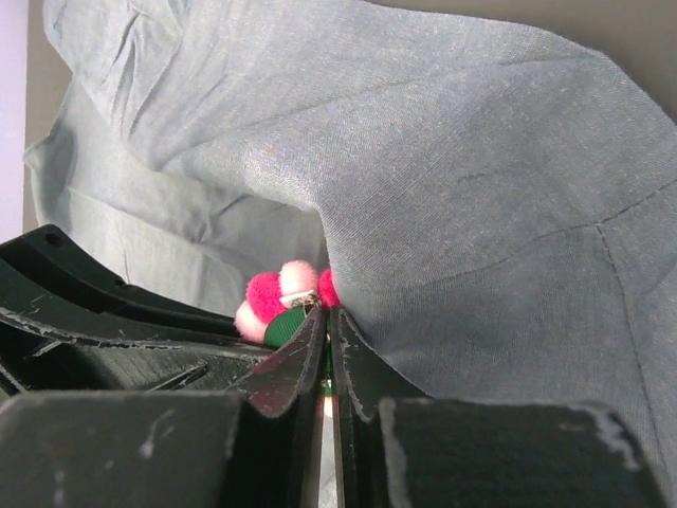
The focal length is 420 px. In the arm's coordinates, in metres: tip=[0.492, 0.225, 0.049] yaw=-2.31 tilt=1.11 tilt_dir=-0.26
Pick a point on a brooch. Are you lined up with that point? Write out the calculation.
Brooch: at (275, 296)
Spot straight below the gripper: (369, 310)
Error right in the image ≈ -0.017 m
Error up in the image ≈ 0.006 m
Image right, in the arm's axes = (cos(yaw), sin(yaw)) = (cos(-2.31), sin(-2.31)) = (-0.674, -0.739)
Image up, in the arm's axes = (-sin(yaw), cos(yaw)) = (0.739, -0.674)
Move = error right × image right + error up × image up = -0.017 × (-0.674, -0.739) + 0.006 × (0.739, -0.674) = (0.016, 0.009) m
New position = tip + move = (0.492, 0.225) + (0.016, 0.009) = (0.508, 0.234) m
Length of the move = √(0.016² + 0.009²) = 0.018 m
Lined up (within 0.02 m)? 0.018 < 0.02, so yes
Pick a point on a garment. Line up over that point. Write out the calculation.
Garment: at (476, 191)
Spot straight below the gripper: (369, 310)
Error right in the image ≈ 0.053 m
Error up in the image ≈ 0.038 m
Image right, in the arm's axes = (cos(yaw), sin(yaw)) = (cos(-2.31), sin(-2.31)) = (-0.674, -0.739)
Image up, in the arm's axes = (-sin(yaw), cos(yaw)) = (0.739, -0.674)
Move = error right × image right + error up × image up = 0.053 × (-0.674, -0.739) + 0.038 × (0.739, -0.674) = (-0.008, -0.065) m
New position = tip + move = (0.492, 0.225) + (-0.008, -0.065) = (0.484, 0.160) m
Length of the move = √((-0.008)² + (-0.065)²) = 0.065 m
Lined up before moving (within 0.02 m)? 0.065 ≥ 0.02, so no
